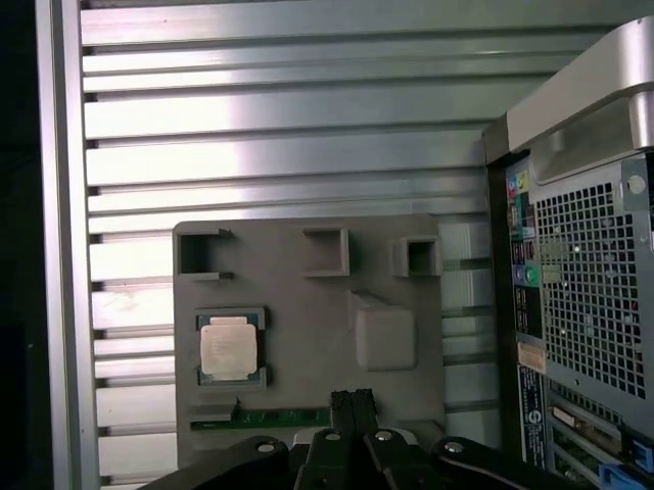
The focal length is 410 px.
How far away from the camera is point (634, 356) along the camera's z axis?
0.201m

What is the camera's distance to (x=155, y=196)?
13.27 inches

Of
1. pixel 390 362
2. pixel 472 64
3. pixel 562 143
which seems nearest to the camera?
pixel 390 362

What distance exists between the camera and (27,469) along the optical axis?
3.794 ft

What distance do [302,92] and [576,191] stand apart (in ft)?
0.722

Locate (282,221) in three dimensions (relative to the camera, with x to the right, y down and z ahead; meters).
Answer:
(-0.035, -0.024, 0.331)

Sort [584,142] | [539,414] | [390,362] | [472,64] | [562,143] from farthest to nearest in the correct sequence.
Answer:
[472,64] → [539,414] → [562,143] → [584,142] → [390,362]

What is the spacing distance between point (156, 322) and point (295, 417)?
0.137 meters

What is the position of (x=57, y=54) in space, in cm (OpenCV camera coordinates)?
(-22.6, -16.6, 33.8)

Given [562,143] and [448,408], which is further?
[448,408]

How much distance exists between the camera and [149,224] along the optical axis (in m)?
0.336

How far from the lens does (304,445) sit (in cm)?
11.5

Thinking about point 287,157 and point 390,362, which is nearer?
point 390,362

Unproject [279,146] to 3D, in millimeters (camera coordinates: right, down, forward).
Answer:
(-39, -87, 339)

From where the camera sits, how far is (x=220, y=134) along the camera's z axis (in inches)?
13.32

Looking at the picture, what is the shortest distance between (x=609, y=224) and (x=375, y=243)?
0.535 feet

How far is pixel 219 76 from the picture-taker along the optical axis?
1.115 ft

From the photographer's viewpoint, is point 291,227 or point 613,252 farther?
point 291,227

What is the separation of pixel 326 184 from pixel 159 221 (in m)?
0.142

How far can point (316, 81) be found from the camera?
0.341 metres

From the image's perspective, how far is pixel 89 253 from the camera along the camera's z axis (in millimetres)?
334

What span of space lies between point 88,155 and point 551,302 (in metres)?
0.376

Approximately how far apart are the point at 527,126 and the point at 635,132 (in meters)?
0.081
